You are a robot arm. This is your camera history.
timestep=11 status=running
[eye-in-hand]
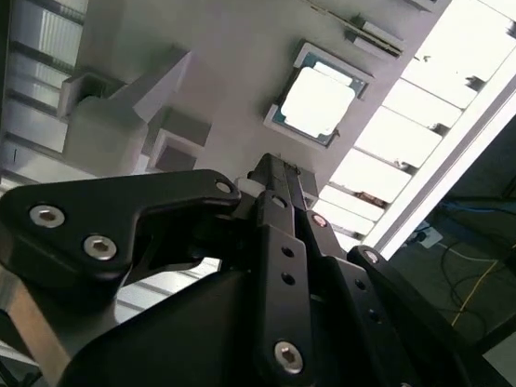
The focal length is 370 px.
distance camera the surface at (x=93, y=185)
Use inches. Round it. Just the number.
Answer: 3
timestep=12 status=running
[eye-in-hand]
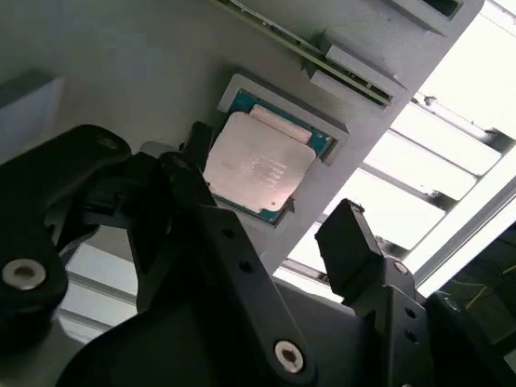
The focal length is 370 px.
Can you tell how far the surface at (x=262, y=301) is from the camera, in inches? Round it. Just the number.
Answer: 3
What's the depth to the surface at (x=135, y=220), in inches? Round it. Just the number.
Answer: 4
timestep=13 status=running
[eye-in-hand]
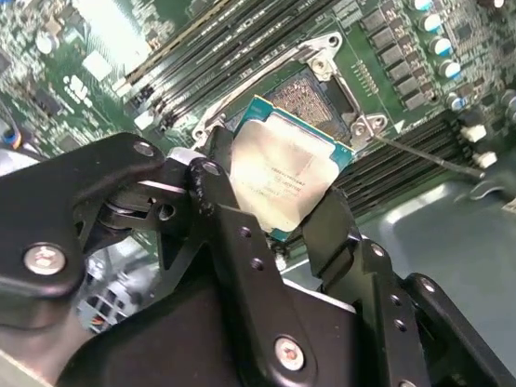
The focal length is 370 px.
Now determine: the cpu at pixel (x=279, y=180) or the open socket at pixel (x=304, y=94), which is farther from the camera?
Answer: open socket
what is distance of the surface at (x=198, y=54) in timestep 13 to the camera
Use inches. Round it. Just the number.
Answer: 8
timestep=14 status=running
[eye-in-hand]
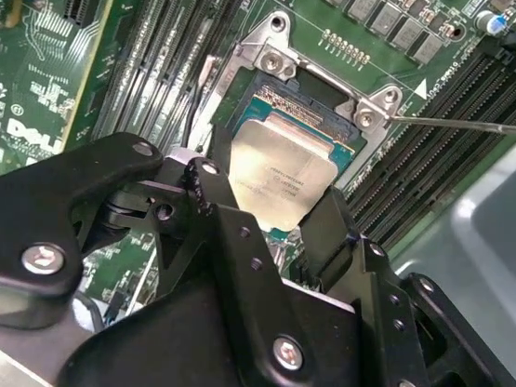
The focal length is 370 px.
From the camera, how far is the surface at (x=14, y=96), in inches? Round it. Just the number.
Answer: 6
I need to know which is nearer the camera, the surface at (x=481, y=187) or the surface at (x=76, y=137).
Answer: surface at (x=76, y=137)
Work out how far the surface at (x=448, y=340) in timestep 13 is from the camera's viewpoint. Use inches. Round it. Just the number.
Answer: 4
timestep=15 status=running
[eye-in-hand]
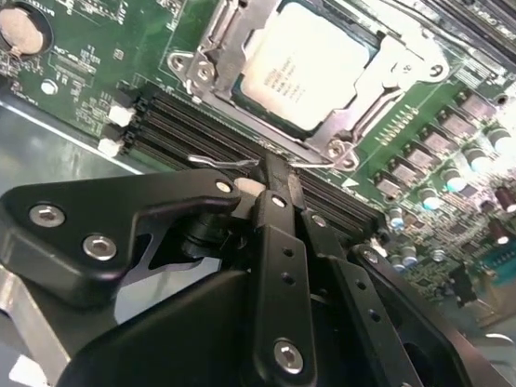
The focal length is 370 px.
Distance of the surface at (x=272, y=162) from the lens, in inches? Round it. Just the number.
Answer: 6
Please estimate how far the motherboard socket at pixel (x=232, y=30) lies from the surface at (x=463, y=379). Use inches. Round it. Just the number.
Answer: 5
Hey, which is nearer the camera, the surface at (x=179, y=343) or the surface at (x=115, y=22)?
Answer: surface at (x=179, y=343)
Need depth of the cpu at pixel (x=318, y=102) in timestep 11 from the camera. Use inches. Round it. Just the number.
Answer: 10
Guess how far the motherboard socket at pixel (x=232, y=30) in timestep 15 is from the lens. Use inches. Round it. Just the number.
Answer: 6
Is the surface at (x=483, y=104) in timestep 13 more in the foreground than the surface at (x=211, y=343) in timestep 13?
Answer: Nope
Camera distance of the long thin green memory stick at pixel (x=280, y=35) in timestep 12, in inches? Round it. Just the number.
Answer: 5
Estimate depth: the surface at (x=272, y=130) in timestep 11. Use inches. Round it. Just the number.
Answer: 11
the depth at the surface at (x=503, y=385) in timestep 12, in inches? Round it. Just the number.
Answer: 3
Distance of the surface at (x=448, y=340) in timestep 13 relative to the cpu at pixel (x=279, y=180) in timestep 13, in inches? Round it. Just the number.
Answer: 3
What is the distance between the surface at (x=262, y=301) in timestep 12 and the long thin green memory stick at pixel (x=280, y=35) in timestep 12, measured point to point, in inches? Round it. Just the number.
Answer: 4
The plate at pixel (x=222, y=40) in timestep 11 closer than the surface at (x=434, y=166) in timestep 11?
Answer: Yep
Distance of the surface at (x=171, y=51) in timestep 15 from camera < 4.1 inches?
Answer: Nope
